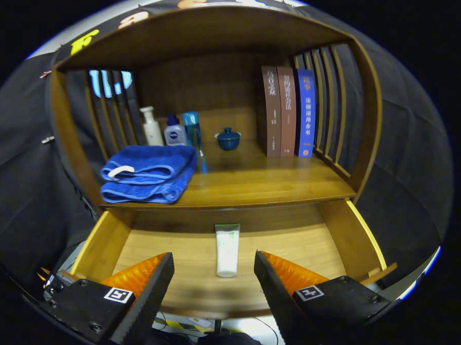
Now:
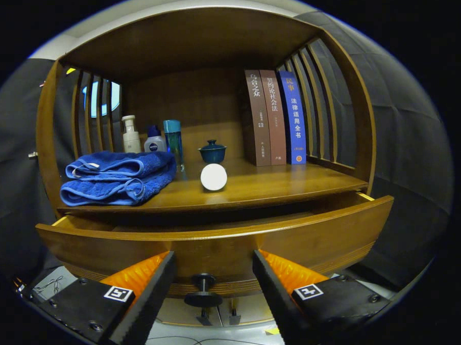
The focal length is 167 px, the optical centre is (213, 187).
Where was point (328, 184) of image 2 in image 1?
[324, 191]
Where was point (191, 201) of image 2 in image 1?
[213, 200]
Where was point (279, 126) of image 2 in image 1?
[291, 123]
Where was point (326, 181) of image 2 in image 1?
[323, 187]
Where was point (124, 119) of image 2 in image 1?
[143, 111]
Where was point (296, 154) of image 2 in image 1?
[303, 148]
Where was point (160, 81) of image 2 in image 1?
[173, 66]
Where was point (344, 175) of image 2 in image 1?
[340, 180]
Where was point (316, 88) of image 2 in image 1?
[332, 90]
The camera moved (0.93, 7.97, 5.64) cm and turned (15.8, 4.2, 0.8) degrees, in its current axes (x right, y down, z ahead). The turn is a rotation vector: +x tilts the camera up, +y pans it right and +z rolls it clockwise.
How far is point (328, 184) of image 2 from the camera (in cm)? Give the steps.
Same point in image 1: (324, 191)
Lens distortion: too large to triangulate
Depth ~ 20.4 cm
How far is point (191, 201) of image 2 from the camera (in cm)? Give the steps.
Same point in image 1: (213, 200)
Lens distortion: small
Corrected for the turn = (213, 200) rotated by (-15.8, -4.2, -0.8) degrees = (201, 249)
Shift in y = 249 - 201 = 48 px
Pixels from centre = 249 - 187 = 62 px
Depth = (focal length * move down - pixels from centre * move ahead) / shift = (167 * 7.97 - 62 * 5.64) / 48 = (1330.99 - 349.68) / 48 = 981.31 / 48 = 20.4 cm
